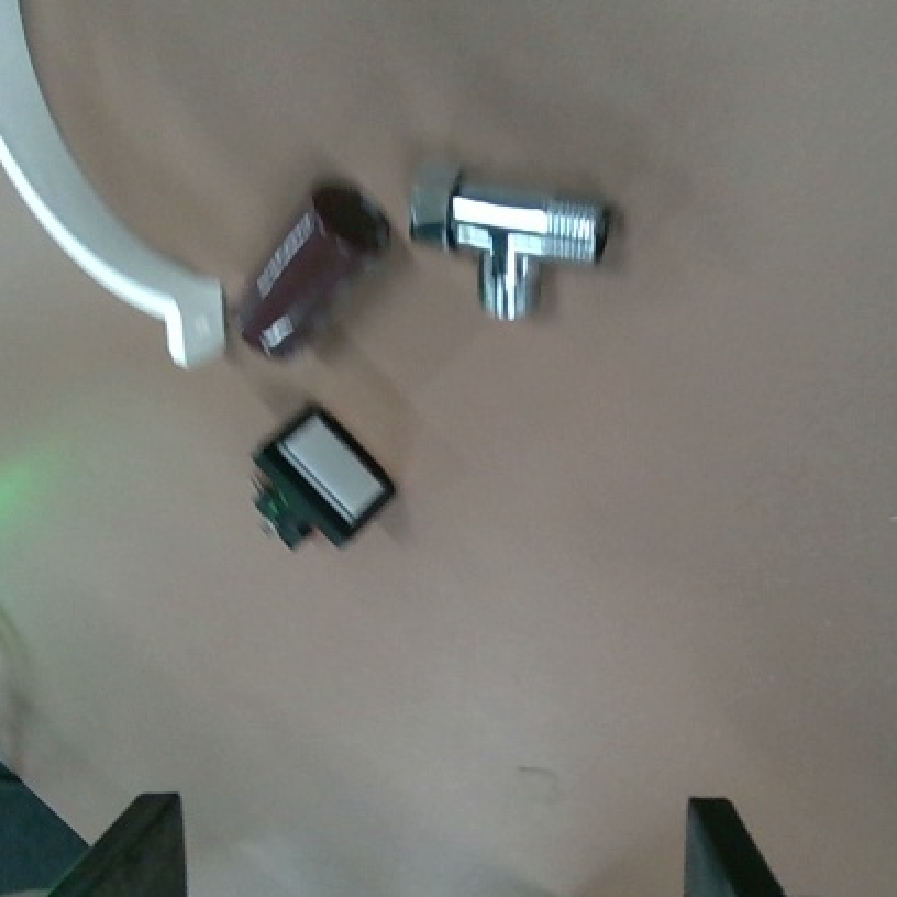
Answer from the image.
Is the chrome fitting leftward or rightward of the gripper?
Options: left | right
right
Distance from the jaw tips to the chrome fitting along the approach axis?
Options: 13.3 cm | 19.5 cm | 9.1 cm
9.1 cm
